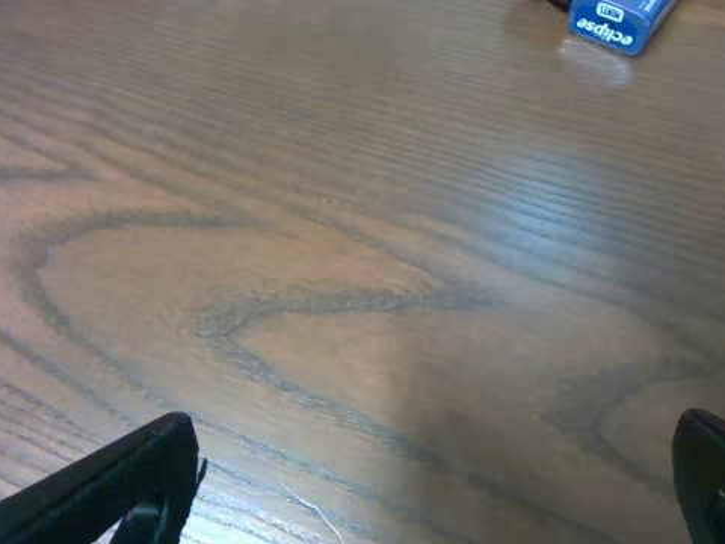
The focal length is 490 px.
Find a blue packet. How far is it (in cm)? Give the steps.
Location: (618, 23)
Endpoints: (570, 27), (656, 27)
Size in pixels = 656 − 570 = 86 px
Physical size ≈ 4.1 cm
Depth = focal length × physical size / size in pixels = 490 × 4.1 / 86 = 23.4 cm
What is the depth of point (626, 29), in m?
0.23
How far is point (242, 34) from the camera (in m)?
0.26
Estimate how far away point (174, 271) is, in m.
0.20
